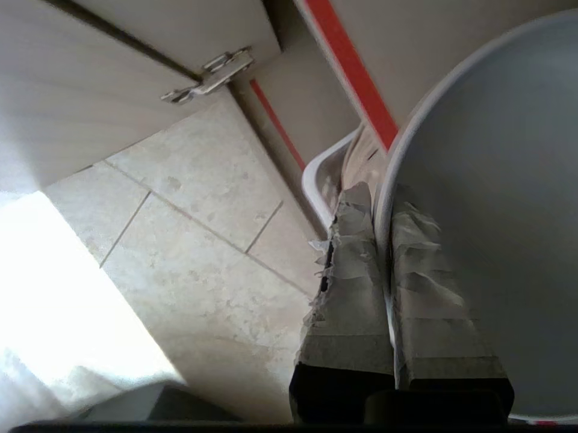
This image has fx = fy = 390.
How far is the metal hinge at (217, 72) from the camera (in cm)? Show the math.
Physical span ≈ 11.1 cm
Endpoints: (170, 102), (249, 52)
Apparent span = sqrt((249 - 170)^2 + (102 - 52)^2) = 93 px
Depth = focal length * physical span / apparent span = 390 * 11.1 / 93 = 46.5 cm
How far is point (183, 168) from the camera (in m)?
0.637
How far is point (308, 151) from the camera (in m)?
0.571
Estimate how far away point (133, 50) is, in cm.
29.7
